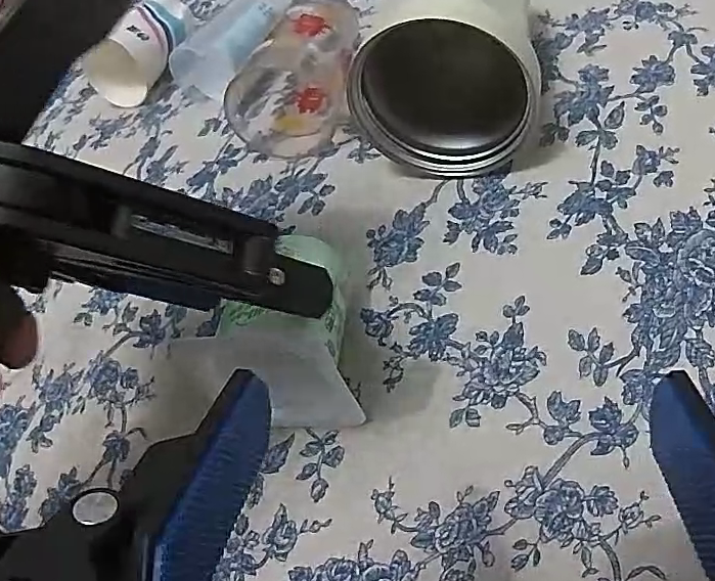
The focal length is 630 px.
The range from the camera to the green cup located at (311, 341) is 220 mm.
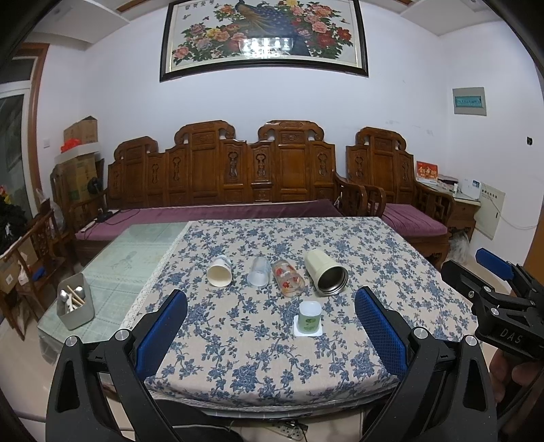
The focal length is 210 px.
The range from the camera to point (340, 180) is 1414 mm.
